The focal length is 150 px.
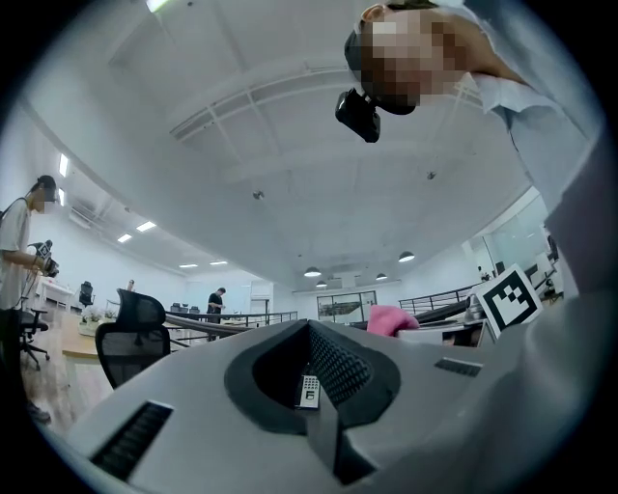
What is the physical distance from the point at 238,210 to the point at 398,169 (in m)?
3.778

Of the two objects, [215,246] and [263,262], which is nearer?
[215,246]

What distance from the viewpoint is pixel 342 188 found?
3.276 meters

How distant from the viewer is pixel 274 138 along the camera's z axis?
6.736 ft

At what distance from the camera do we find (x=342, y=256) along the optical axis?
6830 mm

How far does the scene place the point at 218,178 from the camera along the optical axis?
2.538m

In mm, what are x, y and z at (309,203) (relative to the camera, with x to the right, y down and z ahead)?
(12, -1161, 3690)

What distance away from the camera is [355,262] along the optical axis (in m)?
7.521

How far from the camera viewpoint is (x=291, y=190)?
127.76 inches

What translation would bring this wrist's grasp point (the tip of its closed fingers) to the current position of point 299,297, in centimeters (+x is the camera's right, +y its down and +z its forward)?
(-54.8, 290.0, 818.1)

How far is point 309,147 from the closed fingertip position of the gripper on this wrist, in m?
2.826

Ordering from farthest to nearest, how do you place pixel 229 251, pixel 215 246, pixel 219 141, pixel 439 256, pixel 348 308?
pixel 348 308 → pixel 439 256 → pixel 229 251 → pixel 215 246 → pixel 219 141

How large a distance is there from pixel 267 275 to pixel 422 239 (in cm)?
585.1

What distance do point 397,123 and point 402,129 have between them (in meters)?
0.177

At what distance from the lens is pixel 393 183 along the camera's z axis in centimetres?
306.3

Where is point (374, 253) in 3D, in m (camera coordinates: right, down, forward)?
(3.113, 0.272, 6.613)

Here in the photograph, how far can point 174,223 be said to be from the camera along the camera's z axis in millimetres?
1718

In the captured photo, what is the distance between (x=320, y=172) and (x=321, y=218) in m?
1.663

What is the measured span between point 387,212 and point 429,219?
5.432 feet

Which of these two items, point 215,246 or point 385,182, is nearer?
point 215,246

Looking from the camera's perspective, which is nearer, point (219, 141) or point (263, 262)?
point (219, 141)

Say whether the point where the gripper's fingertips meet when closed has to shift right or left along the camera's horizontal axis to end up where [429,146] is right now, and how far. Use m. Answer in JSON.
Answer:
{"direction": "right", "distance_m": 2.359}

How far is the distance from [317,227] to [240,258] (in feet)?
8.302

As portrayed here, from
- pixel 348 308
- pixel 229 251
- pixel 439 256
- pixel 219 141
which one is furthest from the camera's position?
pixel 348 308

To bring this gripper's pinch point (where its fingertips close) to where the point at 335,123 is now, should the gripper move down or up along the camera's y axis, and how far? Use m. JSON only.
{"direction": "up", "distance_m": 2.020}

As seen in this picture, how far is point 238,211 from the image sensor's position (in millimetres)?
3267

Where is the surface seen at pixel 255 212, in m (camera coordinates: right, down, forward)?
(-1.489, -0.972, 3.854)
